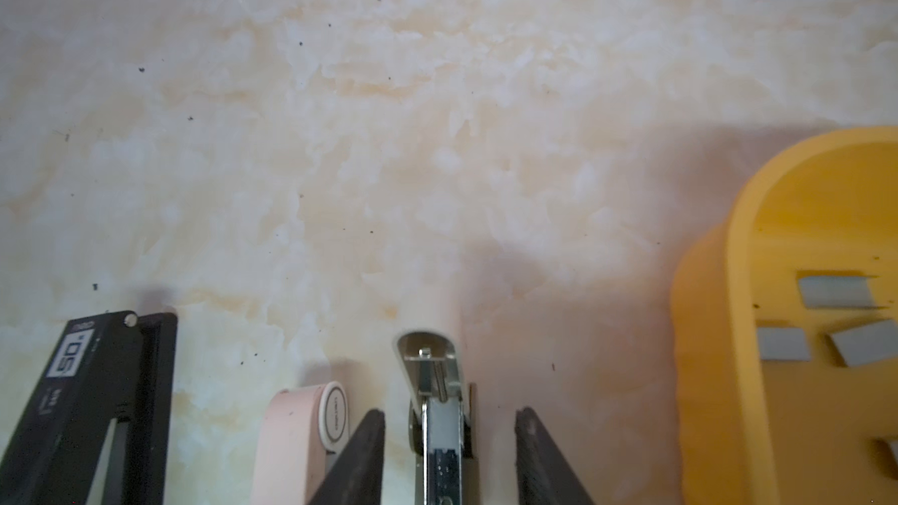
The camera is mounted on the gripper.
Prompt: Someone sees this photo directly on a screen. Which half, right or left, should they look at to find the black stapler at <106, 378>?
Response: Left

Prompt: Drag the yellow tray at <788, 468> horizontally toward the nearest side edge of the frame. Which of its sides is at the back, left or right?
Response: Left

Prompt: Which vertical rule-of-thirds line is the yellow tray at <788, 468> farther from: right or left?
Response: Left

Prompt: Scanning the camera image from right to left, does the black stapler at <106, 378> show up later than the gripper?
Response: Yes

